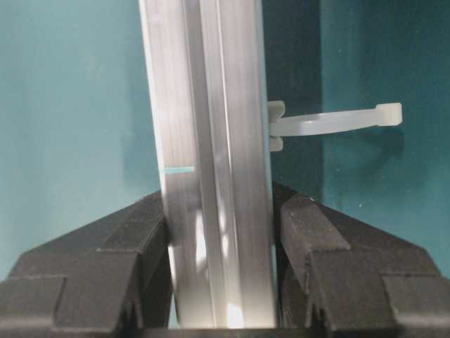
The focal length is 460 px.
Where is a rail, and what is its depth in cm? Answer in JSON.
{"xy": [211, 127], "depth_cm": 11.1}
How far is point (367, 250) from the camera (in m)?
0.086
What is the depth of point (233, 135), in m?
0.110
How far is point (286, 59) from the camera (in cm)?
14.7
